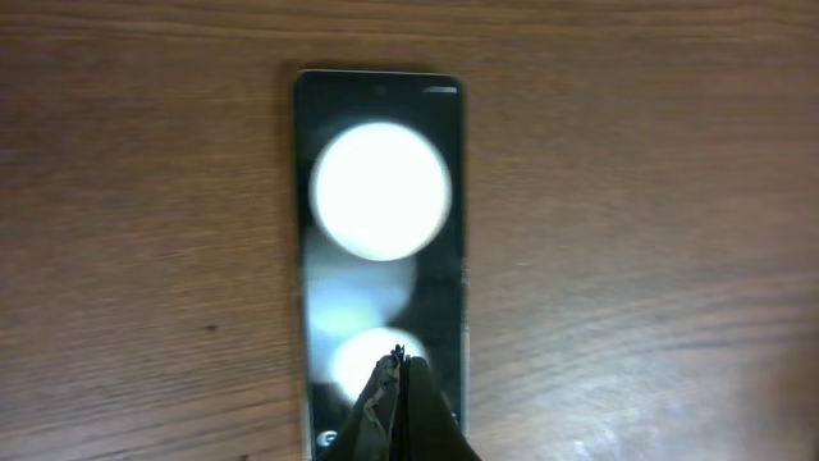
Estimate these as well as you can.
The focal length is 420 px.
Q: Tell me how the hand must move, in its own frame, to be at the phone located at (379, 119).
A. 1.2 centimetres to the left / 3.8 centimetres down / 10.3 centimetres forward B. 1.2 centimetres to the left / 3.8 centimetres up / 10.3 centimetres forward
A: B
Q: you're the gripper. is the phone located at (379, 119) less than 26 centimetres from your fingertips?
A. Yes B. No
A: A
